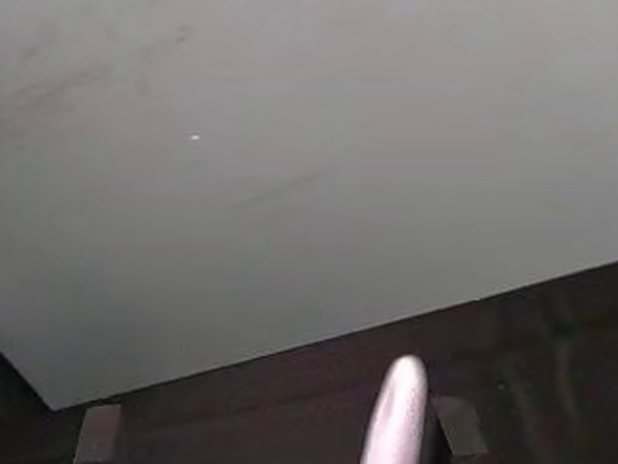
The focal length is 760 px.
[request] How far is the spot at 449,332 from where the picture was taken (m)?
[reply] Approx. 0.433 m
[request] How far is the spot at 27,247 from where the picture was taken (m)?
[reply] Approx. 0.872 m
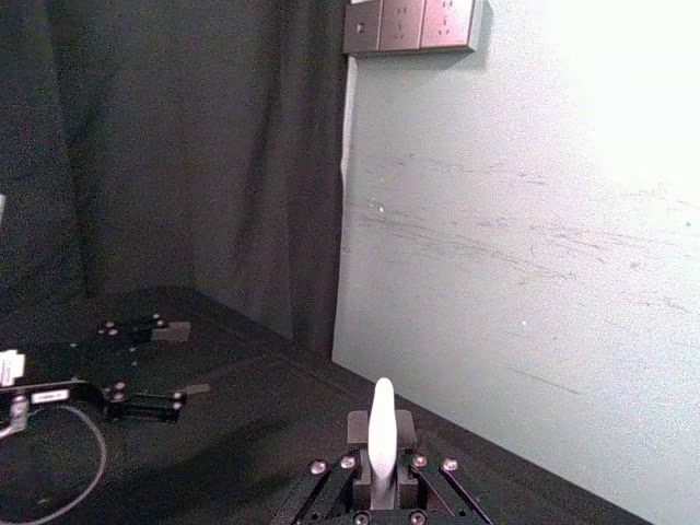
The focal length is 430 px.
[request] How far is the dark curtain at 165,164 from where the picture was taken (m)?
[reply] Approx. 0.769 m
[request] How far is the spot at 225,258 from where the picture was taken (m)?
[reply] Approx. 0.894 m
